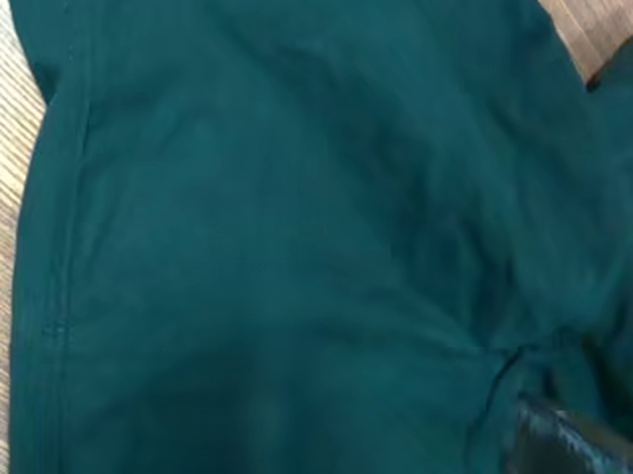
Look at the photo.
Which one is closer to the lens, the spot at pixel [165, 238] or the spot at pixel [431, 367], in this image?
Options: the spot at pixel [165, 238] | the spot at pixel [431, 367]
the spot at pixel [165, 238]
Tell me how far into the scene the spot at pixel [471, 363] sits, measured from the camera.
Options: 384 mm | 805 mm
384 mm
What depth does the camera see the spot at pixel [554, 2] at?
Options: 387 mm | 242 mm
387 mm
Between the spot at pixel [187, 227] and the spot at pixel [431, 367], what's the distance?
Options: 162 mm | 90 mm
162 mm
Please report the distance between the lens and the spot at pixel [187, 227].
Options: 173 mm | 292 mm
292 mm
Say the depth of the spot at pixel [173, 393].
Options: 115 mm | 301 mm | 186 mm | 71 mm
301 mm
